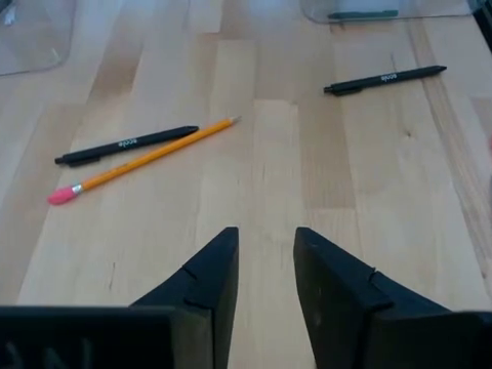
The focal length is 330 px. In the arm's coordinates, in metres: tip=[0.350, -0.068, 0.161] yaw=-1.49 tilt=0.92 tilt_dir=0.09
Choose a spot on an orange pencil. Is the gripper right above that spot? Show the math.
Orange pencil: pixel (69, 193)
Where the gripper would land: (254, 331)
Error right in the image ≈ -0.170 m
Error up in the image ≈ 0.118 m
Image right, in the arm's axes = (cos(yaw), sin(yaw)) = (cos(-1.49), sin(-1.49)) = (0.081, -0.997)
Image up, in the arm's axes = (-sin(yaw), cos(yaw)) = (0.997, 0.081)
Move = error right × image right + error up × image up = -0.170 × (0.081, -0.997) + 0.118 × (0.997, 0.081) = (0.104, 0.179) m
New position = tip + move = (0.350, -0.068) + (0.104, 0.179) = (0.454, 0.111) m
Distance to move = √(0.104² + 0.179²) = 0.207 m
Lined up (within 0.02 m)? 0.207 ≥ 0.02, so no
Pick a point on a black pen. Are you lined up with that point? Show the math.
Black pen: pixel (89, 155)
Where the gripper would land: (254, 331)
Error right in the image ≈ -0.159 m
Error up in the image ≈ 0.161 m
Image right, in the arm's axes = (cos(yaw), sin(yaw)) = (cos(-1.49), sin(-1.49)) = (0.081, -0.997)
Image up, in the arm's axes = (-sin(yaw), cos(yaw)) = (0.997, 0.081)
Move = error right × image right + error up × image up = -0.159 × (0.081, -0.997) + 0.161 × (0.997, 0.081) = (0.148, 0.172) m
New position = tip + move = (0.350, -0.068) + (0.148, 0.172) = (0.498, 0.104) m
Distance to move = √(0.148² + 0.172²) = 0.227 m
Lined up (within 0.02 m)? 0.227 ≥ 0.02, so no
